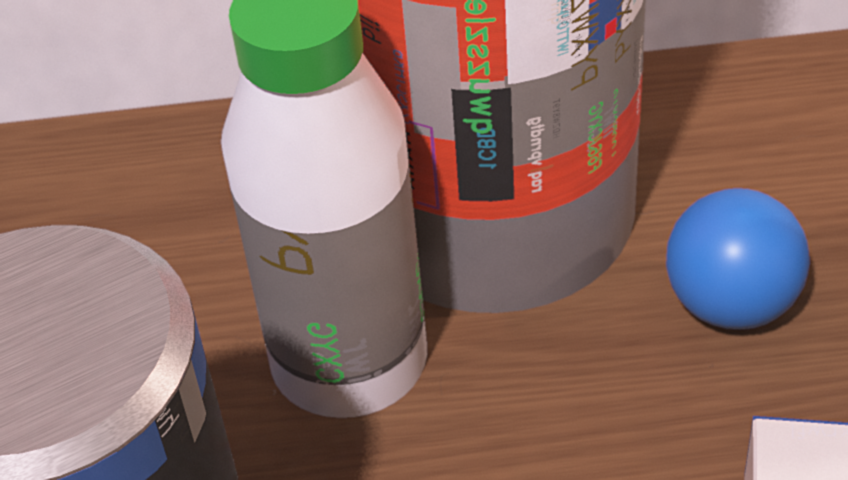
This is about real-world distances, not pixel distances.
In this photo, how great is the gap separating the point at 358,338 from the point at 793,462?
0.116 meters

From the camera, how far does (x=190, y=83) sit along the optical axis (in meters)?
0.621

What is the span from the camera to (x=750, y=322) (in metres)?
0.434

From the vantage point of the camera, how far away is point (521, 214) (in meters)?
0.431

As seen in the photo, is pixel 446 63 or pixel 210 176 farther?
pixel 210 176

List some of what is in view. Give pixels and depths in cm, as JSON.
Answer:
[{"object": "ball", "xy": [737, 258], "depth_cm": 42.3}]

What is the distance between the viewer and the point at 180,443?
12.12 inches

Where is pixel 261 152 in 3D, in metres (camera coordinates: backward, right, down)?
(-0.372, -0.039, -0.021)

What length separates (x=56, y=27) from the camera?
595mm

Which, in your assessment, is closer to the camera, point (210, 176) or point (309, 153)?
point (309, 153)

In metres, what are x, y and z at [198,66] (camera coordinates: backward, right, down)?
(-0.615, -0.089, -0.068)

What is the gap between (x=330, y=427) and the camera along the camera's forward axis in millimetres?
437

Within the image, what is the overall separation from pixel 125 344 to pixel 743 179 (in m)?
0.250

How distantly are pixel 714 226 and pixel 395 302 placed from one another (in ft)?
0.297

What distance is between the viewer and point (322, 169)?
371mm

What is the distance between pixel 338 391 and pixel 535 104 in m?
0.097

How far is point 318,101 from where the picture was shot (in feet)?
1.194
